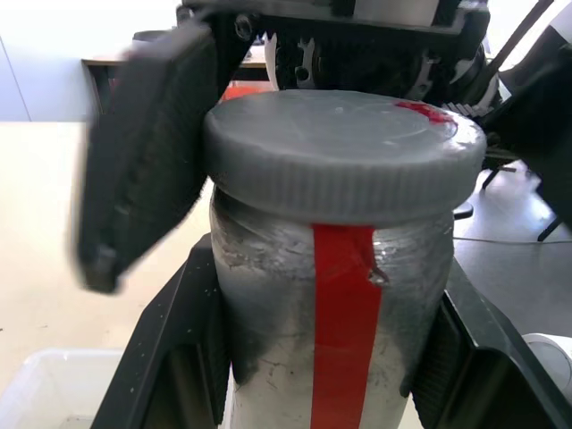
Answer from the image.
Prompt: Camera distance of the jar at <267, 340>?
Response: ~2.5 in.

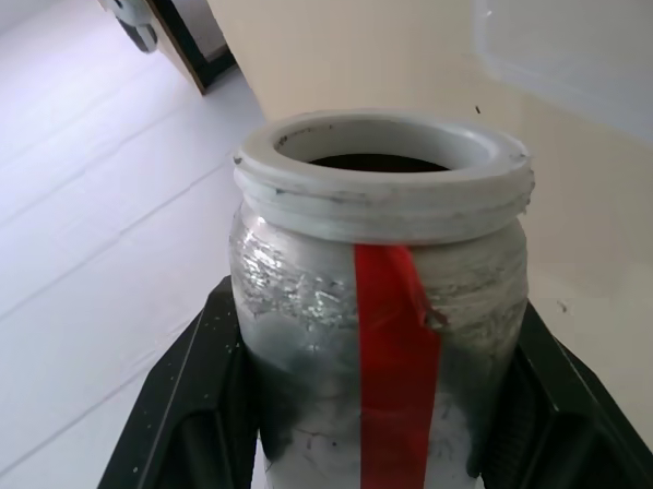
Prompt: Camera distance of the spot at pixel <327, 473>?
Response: ~2.6 in.

